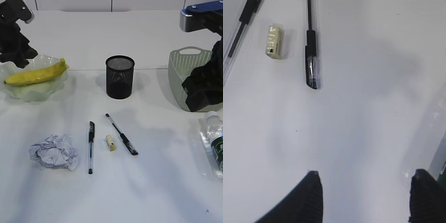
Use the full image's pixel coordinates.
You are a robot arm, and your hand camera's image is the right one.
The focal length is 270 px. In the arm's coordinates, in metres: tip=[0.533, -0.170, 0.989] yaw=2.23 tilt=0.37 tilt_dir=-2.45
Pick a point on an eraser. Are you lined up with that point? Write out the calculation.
Eraser: pixel (274, 41)
Going straight down, the gripper lands at: (363, 133)
Gap right in the picture ~ -0.097 m
Gap up in the picture ~ 0.103 m
Picture right, in the arm's axes = (cos(yaw), sin(yaw)) = (cos(2.23), sin(2.23)) = (-0.612, 0.790)
Picture up, in the arm's axes = (-sin(yaw), cos(yaw)) = (-0.790, -0.612)
Move = gap right * picture right + gap up * picture up = -0.097 * (-0.612, 0.790) + 0.103 * (-0.790, -0.612) = (-0.022, -0.140) m
New position = tip + move = (0.533, -0.170) + (-0.022, -0.140) = (0.511, -0.310) m
Length of the move = sqrt((-0.022)**2 + (-0.140)**2) = 0.142 m
Lined up (within 0.02 m)? 0.142 >= 0.02, so no
